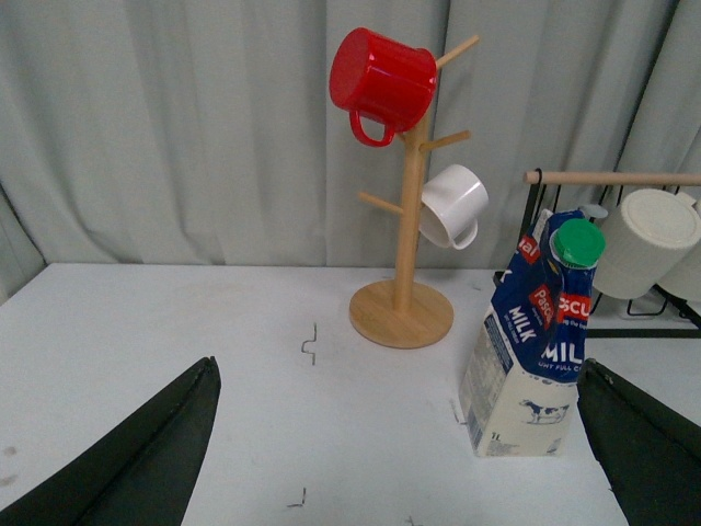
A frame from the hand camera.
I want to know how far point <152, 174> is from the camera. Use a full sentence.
The picture puts point <152, 174> at a depth of 0.519 m.
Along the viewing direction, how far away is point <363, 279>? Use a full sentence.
Point <363, 279> sits 0.603 m from the camera.
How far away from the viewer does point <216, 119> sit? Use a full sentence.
The camera sees point <216, 119> at a depth of 0.479 m.
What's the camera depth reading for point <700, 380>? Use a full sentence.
The camera sees point <700, 380> at a depth of 0.447 m.
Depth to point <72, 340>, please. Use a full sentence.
Point <72, 340> is at a depth of 0.491 m.
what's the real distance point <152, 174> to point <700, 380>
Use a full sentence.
The actual distance between point <152, 174> and point <700, 380> is close to 0.643 m.
